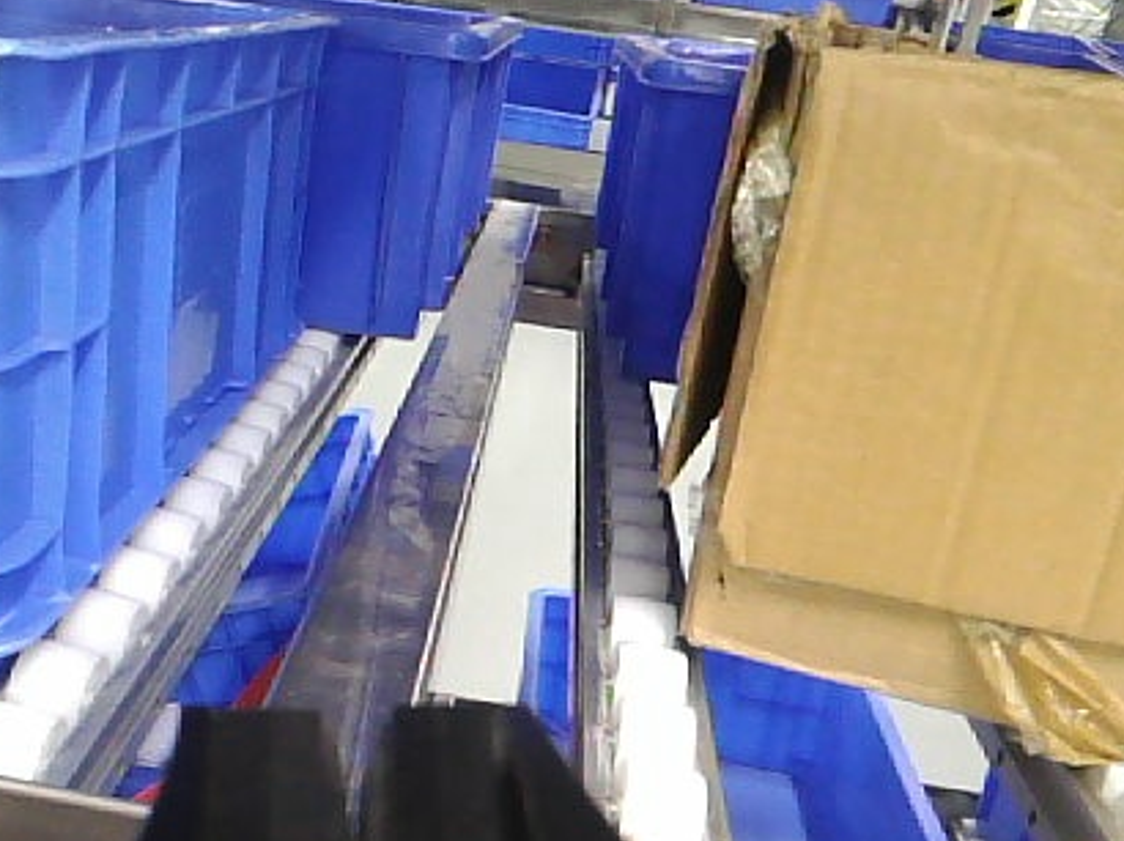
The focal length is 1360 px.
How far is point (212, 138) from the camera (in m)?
0.509
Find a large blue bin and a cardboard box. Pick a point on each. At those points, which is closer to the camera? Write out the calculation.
Large blue bin: at (678, 86), depth ≈ 70.1 cm
Cardboard box: at (966, 379), depth ≈ 40.5 cm
Compare the depths: 40.5 < 70.1
Closer: cardboard box
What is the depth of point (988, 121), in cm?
38.7
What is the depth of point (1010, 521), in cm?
41.2
